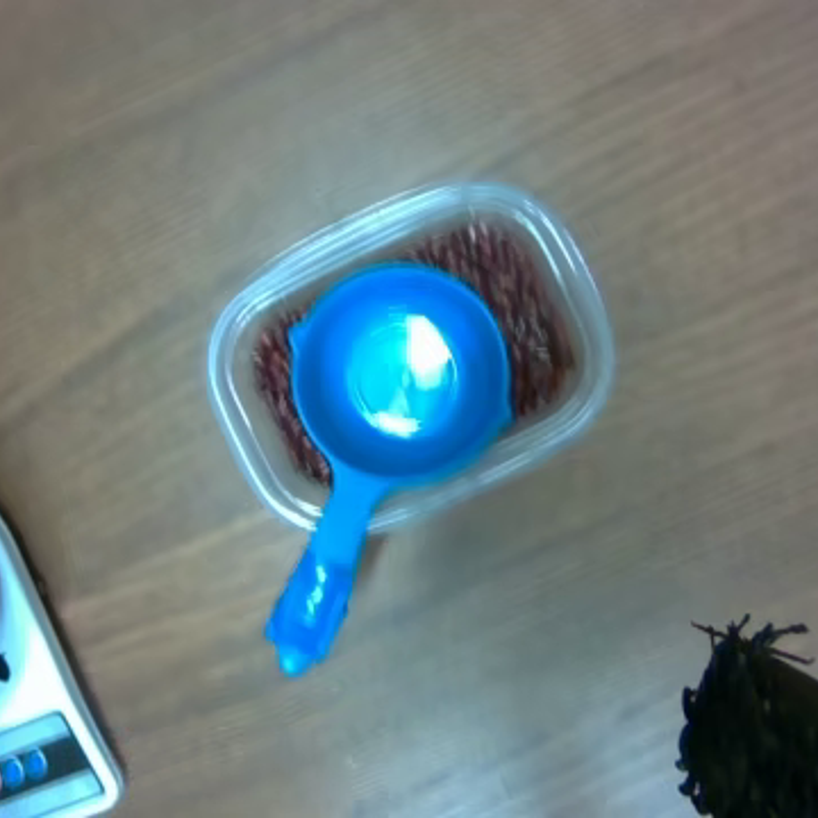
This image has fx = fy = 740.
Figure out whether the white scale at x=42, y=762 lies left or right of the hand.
left

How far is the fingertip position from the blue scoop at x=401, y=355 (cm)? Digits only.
23.6

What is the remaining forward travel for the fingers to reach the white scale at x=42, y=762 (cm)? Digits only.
20.1

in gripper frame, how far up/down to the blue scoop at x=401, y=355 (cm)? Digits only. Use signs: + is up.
-4.3

